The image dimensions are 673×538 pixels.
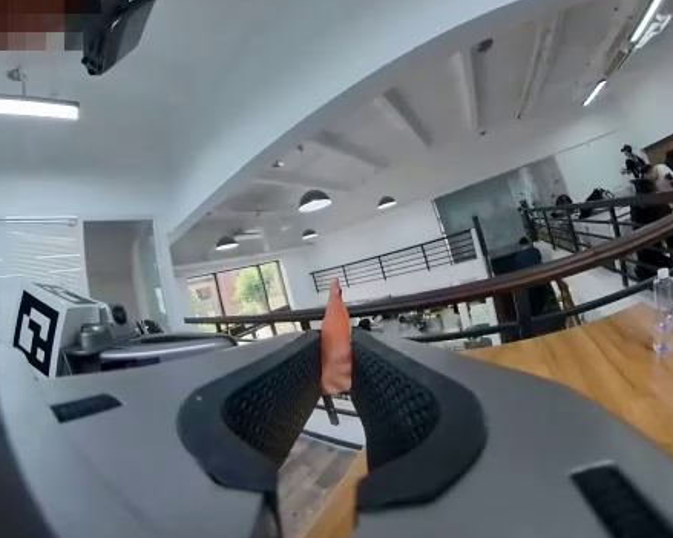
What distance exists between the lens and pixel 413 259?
19.834 feet

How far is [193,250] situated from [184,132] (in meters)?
3.250

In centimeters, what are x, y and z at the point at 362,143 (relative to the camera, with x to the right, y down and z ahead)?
(54.9, -259.3, 431.6)

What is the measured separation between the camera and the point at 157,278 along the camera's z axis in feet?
7.777

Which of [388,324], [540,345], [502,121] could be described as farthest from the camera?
[388,324]

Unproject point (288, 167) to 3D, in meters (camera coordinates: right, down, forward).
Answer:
(-0.961, -1.990, 4.248)

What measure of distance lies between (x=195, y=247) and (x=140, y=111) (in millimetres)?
3363

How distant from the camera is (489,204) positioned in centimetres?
496.3

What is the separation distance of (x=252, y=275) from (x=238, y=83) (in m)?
5.981

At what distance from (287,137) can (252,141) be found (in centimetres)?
33.1

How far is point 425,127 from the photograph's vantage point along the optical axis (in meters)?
4.234

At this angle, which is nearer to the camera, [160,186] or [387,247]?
[160,186]

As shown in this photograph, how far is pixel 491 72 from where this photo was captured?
8.078 ft

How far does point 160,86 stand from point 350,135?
3278 millimetres

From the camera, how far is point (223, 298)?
6.135 m

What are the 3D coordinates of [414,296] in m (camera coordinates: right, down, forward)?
(0.368, 0.137, 1.081)

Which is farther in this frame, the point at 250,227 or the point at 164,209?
the point at 250,227

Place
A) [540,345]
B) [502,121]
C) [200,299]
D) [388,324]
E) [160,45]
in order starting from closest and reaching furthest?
[540,345], [160,45], [502,121], [200,299], [388,324]

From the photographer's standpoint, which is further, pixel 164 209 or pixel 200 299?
pixel 200 299

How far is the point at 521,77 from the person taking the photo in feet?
8.207

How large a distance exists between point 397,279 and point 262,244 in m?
3.724

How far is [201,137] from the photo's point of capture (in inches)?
71.95

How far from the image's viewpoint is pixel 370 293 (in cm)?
684.4
